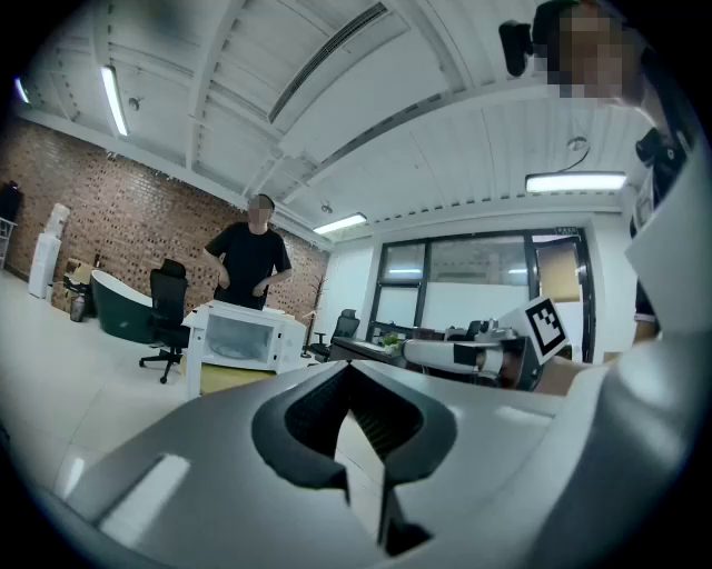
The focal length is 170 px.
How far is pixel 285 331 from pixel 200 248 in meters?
2.80

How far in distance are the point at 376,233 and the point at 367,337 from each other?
2105 mm

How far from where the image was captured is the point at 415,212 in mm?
2724

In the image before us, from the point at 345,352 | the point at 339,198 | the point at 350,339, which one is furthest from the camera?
the point at 339,198

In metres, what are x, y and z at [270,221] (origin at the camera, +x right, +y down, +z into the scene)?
(-1.660, -1.226, 3.081)

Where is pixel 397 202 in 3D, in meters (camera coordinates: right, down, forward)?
(0.732, -1.318, 2.573)

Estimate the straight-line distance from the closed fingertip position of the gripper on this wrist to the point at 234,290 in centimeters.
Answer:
134.2

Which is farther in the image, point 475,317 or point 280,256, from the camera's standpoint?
point 475,317

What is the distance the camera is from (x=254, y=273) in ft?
3.82

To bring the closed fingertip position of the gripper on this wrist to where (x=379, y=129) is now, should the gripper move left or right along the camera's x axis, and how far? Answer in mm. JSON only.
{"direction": "right", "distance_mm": 266}

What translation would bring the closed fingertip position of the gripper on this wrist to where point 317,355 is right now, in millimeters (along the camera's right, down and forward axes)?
(-746, 1454, 3160)

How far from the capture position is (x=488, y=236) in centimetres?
226.6

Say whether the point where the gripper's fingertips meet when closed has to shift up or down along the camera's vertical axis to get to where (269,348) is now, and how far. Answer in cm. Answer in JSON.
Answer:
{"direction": "down", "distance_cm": 24.6}

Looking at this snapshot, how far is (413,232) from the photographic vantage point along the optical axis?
2987mm

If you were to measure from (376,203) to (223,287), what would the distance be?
2562 millimetres

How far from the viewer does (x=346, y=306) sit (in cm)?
342.0

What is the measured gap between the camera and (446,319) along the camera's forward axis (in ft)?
7.92

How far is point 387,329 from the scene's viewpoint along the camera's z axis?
2.95 meters

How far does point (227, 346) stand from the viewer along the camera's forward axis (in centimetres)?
70.7

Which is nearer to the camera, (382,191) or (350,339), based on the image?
(350,339)

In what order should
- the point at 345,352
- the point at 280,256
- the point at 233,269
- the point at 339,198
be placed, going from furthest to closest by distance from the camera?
the point at 339,198
the point at 345,352
the point at 280,256
the point at 233,269

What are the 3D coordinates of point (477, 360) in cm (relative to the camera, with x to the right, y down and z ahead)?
(12.5, 7.9, 13.7)

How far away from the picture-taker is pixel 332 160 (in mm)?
1847

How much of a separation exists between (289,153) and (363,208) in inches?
64.69

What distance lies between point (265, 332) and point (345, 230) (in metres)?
3.44

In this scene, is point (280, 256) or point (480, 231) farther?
point (480, 231)

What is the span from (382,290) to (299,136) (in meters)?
2.80
